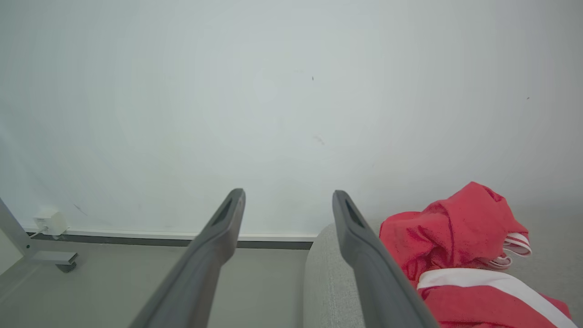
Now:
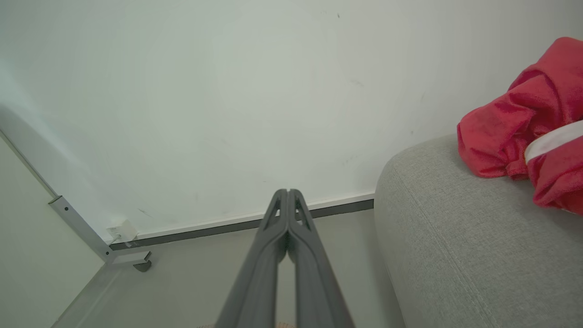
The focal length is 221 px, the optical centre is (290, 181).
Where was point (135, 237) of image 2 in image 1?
[64, 231]
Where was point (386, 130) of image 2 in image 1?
[337, 185]
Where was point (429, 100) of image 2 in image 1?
[379, 170]
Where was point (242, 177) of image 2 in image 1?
[193, 197]
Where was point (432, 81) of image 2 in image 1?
[384, 155]
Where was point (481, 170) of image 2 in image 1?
hidden
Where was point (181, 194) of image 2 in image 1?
[123, 199]
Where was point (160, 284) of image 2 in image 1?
[80, 290]
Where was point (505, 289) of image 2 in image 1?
out of view
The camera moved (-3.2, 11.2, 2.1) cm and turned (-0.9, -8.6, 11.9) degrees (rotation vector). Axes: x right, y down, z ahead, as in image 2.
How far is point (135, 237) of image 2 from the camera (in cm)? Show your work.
Match in image 1: (64, 231)
Lens distortion: too large to triangulate
Depth ≈ 95.3 cm
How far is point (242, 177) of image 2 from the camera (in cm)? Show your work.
Match in image 1: (193, 197)
Lens distortion: small
Without the rotation = (193, 197) rotated by (0.9, 8.6, -11.9) degrees = (235, 208)
Shift in y = 208 - 177 = 31 px
Pixels from centre = 208 - 181 = 27 px
Depth = (focal length · move down - pixels from centre · move ahead) / shift = (221 · 11.2 - 27 · 2.1) / 31 = (2475.2 - 56.7) / 31 = 2418.5 / 31 = 78.0 cm
